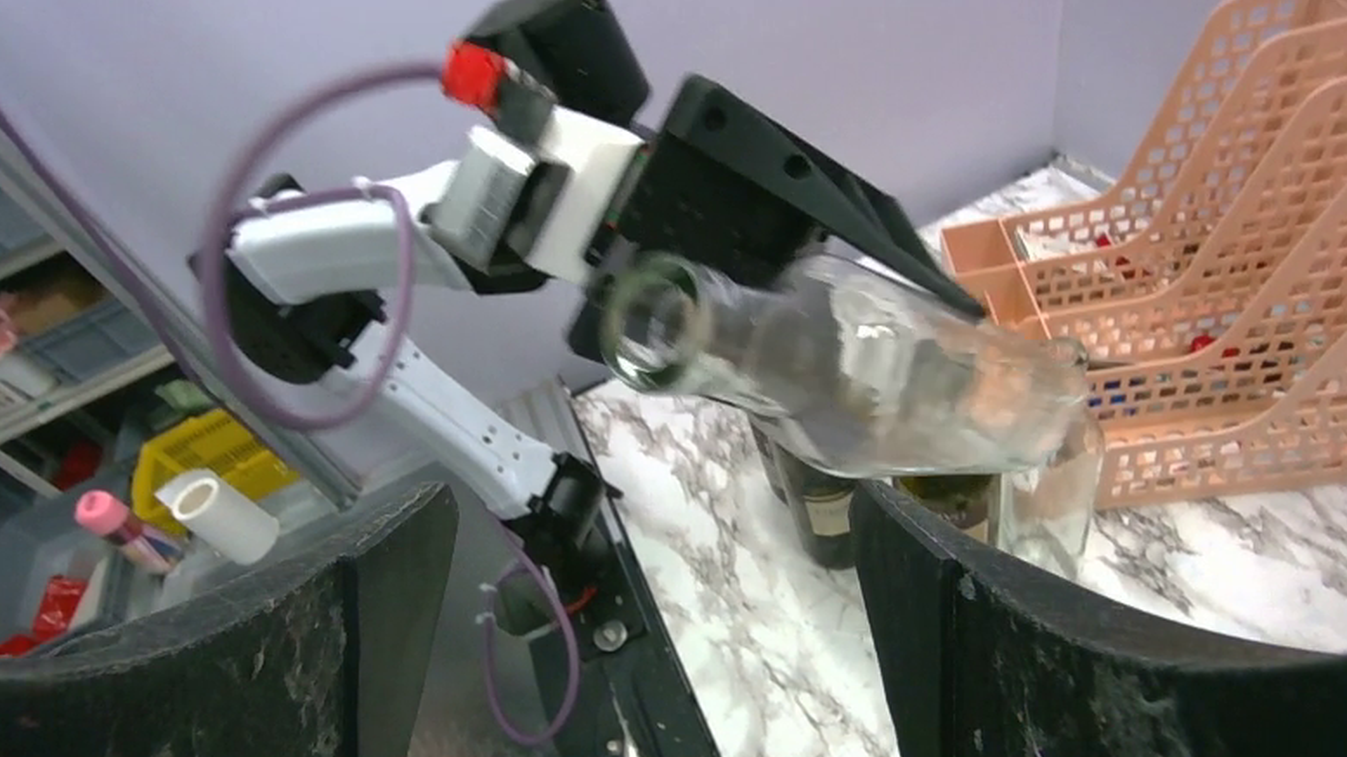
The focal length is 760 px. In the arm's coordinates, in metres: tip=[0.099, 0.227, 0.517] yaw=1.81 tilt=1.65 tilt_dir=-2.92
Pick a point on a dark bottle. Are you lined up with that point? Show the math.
Dark bottle: pixel (956, 498)
Where the gripper would land, going straight down: below the picture
Gap right in the picture ≈ 0.107 m
Gap up in the picture ≈ 0.212 m
Picture right, in the arm's axes = (cos(yaw), sin(yaw)) = (cos(1.81), sin(1.81)) = (-0.237, 0.972)
Picture up, in the arm's axes = (-sin(yaw), cos(yaw)) = (-0.972, -0.237)
Move = gap right · picture right + gap up · picture up = 0.107 · (-0.237, 0.972) + 0.212 · (-0.972, -0.237) = (-0.231, 0.054) m
Goal = tip + move = (0.099, 0.227) + (-0.231, 0.054) = (-0.132, 0.281) m
Length of the move = √((-0.231)² + 0.054²) = 0.237 m
Lined up (within 0.02 m)? 0.237 ≥ 0.02, so no
